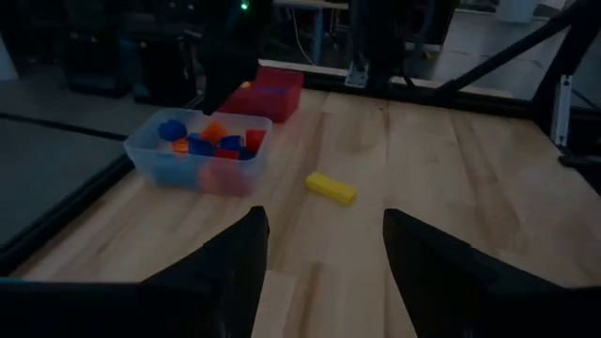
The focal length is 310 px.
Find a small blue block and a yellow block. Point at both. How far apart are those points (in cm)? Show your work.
Small blue block: at (172, 130), depth ≈ 47.8 cm
Yellow block: at (322, 184), depth ≈ 44.3 cm
Offset across the image ≈ 24.9 cm
Depth offset = 47.8 - 44.3 = 3.5 cm
Total distance = sqrt(offset across the image^2 + depth offset^2) = sqrt(24.9^2 + 3.5^2) = 25.1 cm
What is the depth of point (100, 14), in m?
2.637
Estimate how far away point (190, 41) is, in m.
2.359
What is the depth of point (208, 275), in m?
0.060
